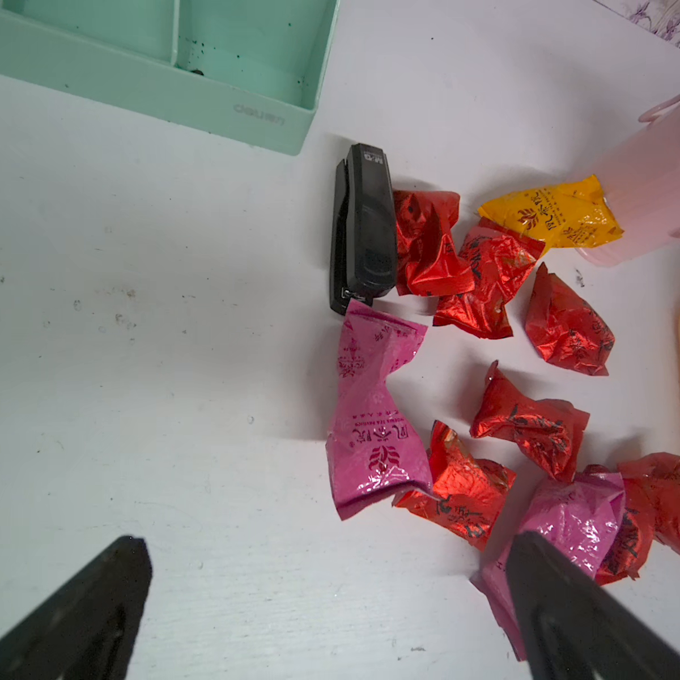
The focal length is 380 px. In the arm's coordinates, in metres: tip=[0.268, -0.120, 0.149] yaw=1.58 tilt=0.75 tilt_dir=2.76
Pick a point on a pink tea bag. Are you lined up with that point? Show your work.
Pink tea bag: at (377, 457)
Where the gripper would land, going straight down: (254, 477)
Gap right in the image ≈ 0.052 m
Gap up in the image ≈ 0.014 m
Image right, in the arm's axes = (cos(yaw), sin(yaw)) = (cos(1.58), sin(1.58)) = (-0.009, 1.000)
Image up, in the arm's axes = (-sin(yaw), cos(yaw)) = (-1.000, -0.009)
Move = gap right × image right + gap up × image up = 0.052 × (-0.009, 1.000) + 0.014 × (-1.000, -0.009) = (-0.014, 0.052) m
Target = tip + move = (0.268, -0.120) + (-0.014, 0.052) = (0.254, -0.068) m
Distance to move = √((-0.014)² + 0.052²) = 0.054 m
Lined up (within 0.02 m)? 0.054 ≥ 0.02, so no
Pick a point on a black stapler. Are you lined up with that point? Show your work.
Black stapler: at (362, 242)
Where the gripper would land, going straight down: (254, 477)
Gap right in the image ≈ 0.053 m
Gap up in the image ≈ 0.129 m
Image right, in the arm's axes = (cos(yaw), sin(yaw)) = (cos(1.58), sin(1.58)) = (-0.009, 1.000)
Image up, in the arm's axes = (-sin(yaw), cos(yaw)) = (-1.000, -0.009)
Move = gap right × image right + gap up × image up = 0.053 × (-0.009, 1.000) + 0.129 × (-1.000, -0.009) = (-0.129, 0.052) m
Target = tip + move = (0.268, -0.120) + (-0.129, 0.052) = (0.139, -0.068) m
Distance to move = √((-0.129)² + 0.052²) = 0.139 m
Lined up (within 0.02 m)? 0.139 ≥ 0.02, so no
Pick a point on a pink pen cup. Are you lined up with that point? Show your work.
Pink pen cup: at (679, 194)
Where the gripper would land, going straight down: (254, 477)
Gap right in the image ≈ 0.282 m
Gap up in the image ≈ 0.177 m
Image right, in the arm's axes = (cos(yaw), sin(yaw)) = (cos(1.58), sin(1.58)) = (-0.009, 1.000)
Image up, in the arm's axes = (-sin(yaw), cos(yaw)) = (-1.000, -0.009)
Move = gap right × image right + gap up × image up = 0.282 × (-0.009, 1.000) + 0.177 × (-1.000, -0.009) = (-0.180, 0.280) m
Target = tip + move = (0.268, -0.120) + (-0.180, 0.280) = (0.088, 0.160) m
Distance to move = √((-0.180)² + 0.280²) = 0.333 m
Lined up (within 0.02 m)? 0.333 ≥ 0.02, so no
